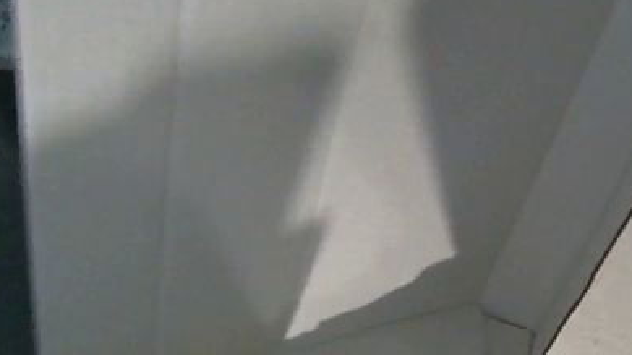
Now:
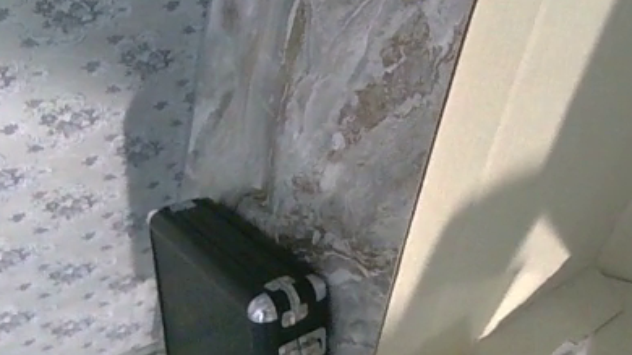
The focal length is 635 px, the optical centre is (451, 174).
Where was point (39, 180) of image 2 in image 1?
out of view
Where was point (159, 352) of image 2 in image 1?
out of view
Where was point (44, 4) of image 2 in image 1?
out of view
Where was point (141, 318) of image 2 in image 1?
out of view
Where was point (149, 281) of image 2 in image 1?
out of view
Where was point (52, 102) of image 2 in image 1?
out of view
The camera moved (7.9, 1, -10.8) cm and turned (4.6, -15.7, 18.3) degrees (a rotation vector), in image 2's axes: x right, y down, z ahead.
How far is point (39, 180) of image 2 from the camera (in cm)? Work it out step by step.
In image 1: out of view, so can't triangulate
Depth by eye ≈ 59.8 cm
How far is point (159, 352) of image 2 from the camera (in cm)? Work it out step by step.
In image 1: out of view, so can't triangulate
Depth by eye ≈ 93.1 cm
